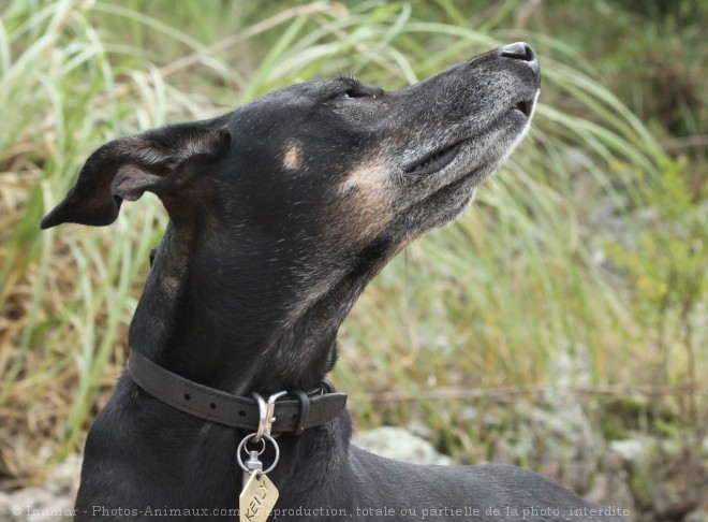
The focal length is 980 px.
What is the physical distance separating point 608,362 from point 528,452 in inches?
32.3

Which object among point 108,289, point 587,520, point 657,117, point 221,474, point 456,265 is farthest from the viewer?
point 657,117

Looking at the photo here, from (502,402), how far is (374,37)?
6.75 feet

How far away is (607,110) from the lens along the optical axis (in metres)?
8.87

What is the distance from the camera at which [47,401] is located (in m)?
4.03

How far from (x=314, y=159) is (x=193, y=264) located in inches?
15.2

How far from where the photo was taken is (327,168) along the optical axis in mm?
2369

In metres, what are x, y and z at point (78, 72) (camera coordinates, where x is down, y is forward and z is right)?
(-0.94, 4.91, -1.38)

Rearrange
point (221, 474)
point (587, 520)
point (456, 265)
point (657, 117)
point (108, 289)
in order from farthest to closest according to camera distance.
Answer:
point (657, 117)
point (456, 265)
point (108, 289)
point (587, 520)
point (221, 474)

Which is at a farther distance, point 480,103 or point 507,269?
point 507,269

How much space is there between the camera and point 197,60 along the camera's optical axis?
15.7 feet

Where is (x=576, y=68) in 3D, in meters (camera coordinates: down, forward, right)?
(-1.83, 9.32, 2.11)

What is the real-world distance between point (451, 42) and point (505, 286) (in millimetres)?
3128

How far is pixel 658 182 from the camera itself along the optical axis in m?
4.62

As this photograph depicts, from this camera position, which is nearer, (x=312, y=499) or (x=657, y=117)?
(x=312, y=499)

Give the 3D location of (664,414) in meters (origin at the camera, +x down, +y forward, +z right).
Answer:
(0.75, 4.83, 1.53)

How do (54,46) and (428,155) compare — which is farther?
(54,46)

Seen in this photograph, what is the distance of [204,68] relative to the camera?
6.83m

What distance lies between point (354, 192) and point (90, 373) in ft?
5.53

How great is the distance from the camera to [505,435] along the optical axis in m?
4.52

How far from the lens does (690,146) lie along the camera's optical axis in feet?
30.4

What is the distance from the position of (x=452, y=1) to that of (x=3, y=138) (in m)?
6.47

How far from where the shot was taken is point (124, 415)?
7.23 ft
